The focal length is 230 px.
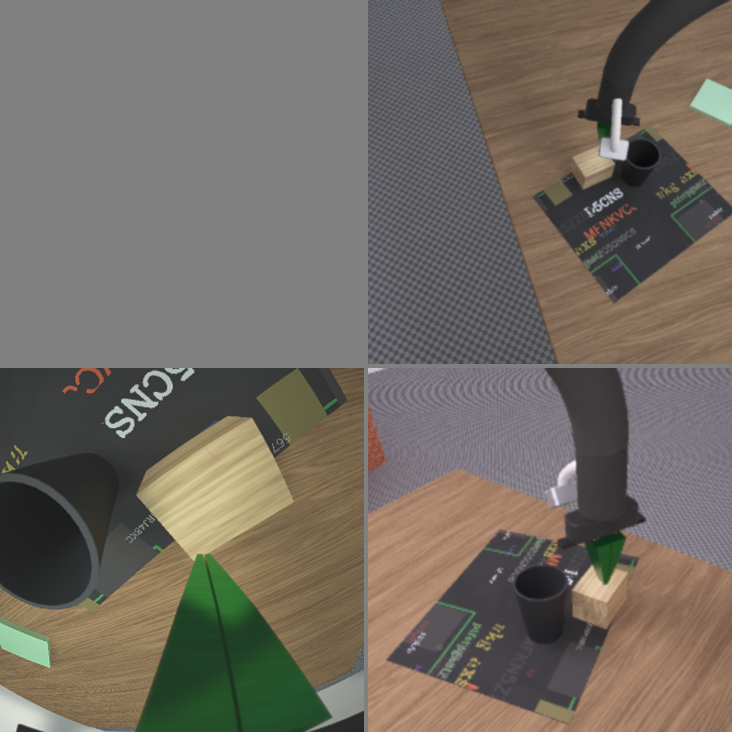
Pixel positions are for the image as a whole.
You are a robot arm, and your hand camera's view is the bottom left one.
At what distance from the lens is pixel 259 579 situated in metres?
0.208

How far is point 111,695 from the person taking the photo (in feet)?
1.248

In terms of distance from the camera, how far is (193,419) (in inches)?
5.03

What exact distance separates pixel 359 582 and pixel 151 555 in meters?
0.259

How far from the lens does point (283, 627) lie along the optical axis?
0.259 metres

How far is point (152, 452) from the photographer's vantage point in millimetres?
139

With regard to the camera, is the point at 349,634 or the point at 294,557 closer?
the point at 294,557

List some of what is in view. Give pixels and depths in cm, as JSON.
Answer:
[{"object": "cup", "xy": [43, 531], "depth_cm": 12.3}, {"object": "block", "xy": [216, 486], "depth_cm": 10.5}, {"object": "tile", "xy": [22, 641], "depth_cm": 25.4}]

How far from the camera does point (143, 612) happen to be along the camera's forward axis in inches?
8.97

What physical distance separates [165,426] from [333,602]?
275 millimetres

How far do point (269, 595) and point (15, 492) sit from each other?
0.235m

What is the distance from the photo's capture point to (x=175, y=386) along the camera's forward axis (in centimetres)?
11.5

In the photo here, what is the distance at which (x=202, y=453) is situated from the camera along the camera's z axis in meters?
0.096

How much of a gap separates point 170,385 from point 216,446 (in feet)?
0.207

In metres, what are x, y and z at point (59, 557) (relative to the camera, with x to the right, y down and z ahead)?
(-0.072, 0.004, 0.119)

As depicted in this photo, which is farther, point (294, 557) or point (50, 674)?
point (50, 674)

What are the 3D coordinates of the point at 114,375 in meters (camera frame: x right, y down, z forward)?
(-0.042, -0.110, 0.107)

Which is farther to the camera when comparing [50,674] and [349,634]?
[50,674]
